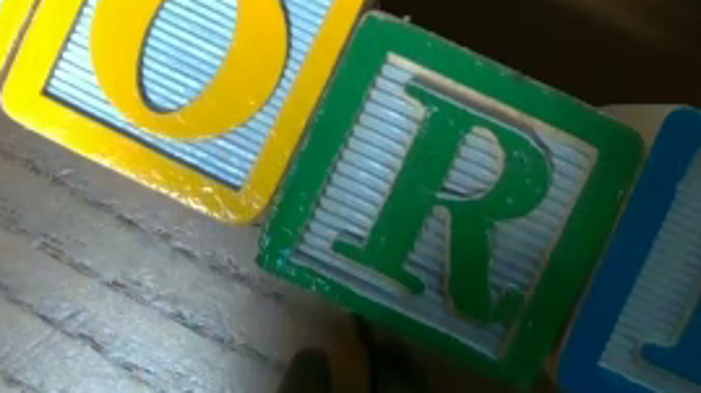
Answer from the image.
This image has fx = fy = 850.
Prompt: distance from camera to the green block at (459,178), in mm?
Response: 81 mm.

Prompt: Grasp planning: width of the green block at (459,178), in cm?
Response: 3.0 cm.

